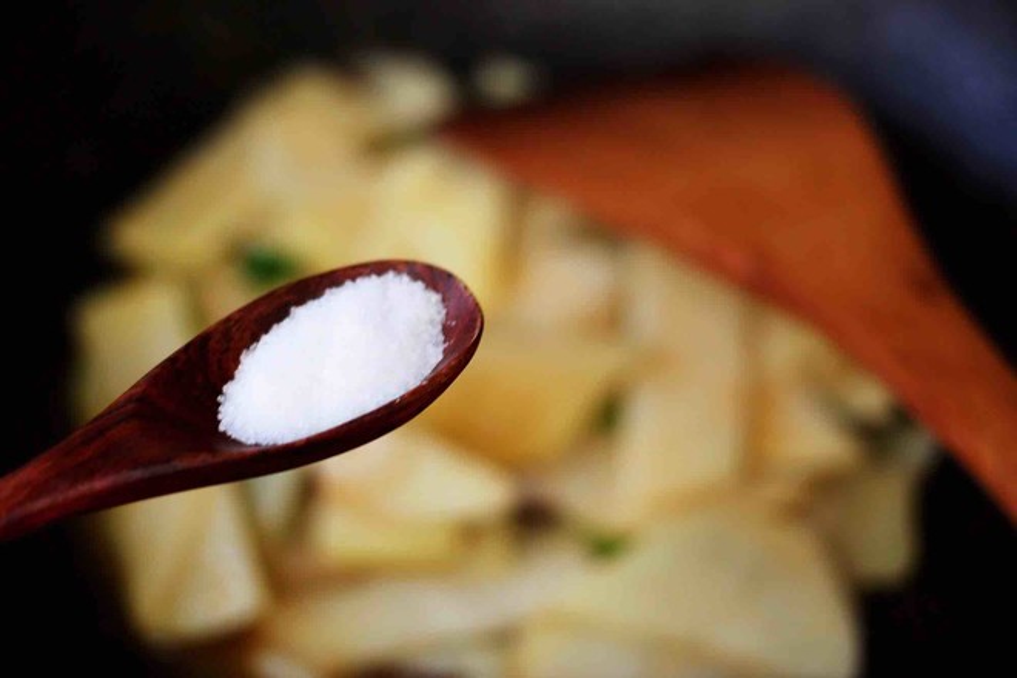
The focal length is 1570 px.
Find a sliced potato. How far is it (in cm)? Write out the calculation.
Location: (410, 612)
Edges: (265, 643), (580, 569)
Size in the image = sqrt((580 - 265)**2 + (643 - 569)**2) = 324 px
Physical size ~ 5.5 cm
Depth = focal length * physical size / size in the image = 1570 * 5.5 / 324 = 26.7 cm
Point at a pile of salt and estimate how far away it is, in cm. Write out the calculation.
Location: (335, 359)
Edges: (219, 426), (441, 301)
Size in the image = sqrt((441 - 219)**2 + (426 - 301)**2) = 255 px
Physical size ~ 3.2 cm
Depth = focal length * physical size / size in the image = 1570 * 3.2 / 255 = 19.7 cm
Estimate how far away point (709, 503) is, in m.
0.277
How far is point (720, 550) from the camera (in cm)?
26.9
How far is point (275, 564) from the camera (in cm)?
26.7
